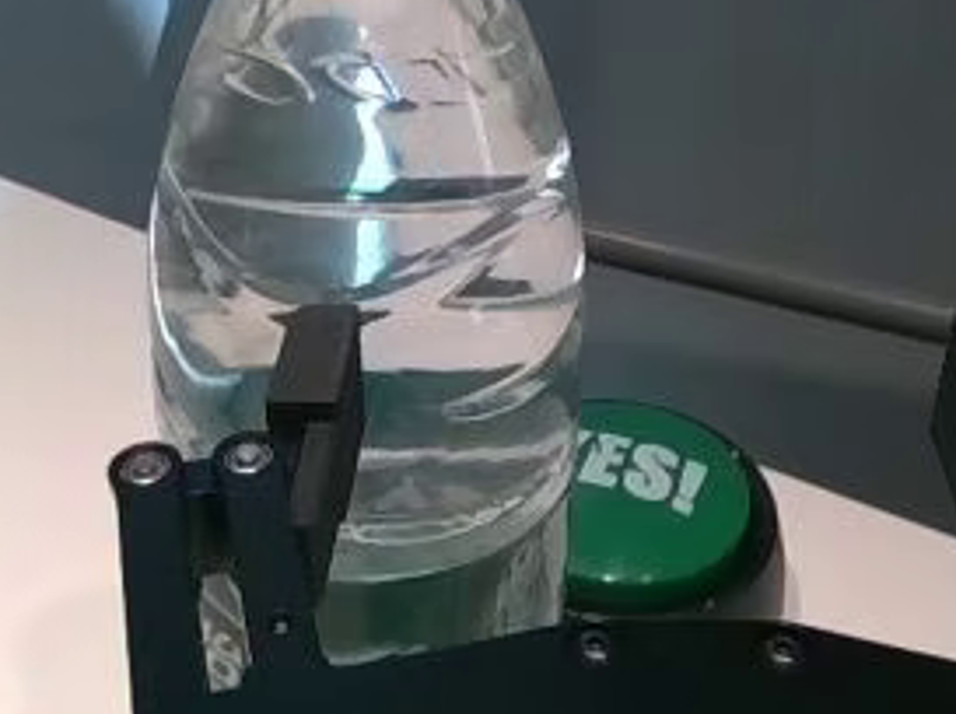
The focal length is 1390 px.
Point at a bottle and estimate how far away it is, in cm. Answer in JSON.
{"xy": [369, 148], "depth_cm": 16.9}
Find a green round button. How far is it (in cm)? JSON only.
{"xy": [660, 488], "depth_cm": 32.2}
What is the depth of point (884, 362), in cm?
95.3
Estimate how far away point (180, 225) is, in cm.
17.8
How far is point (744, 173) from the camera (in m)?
0.935
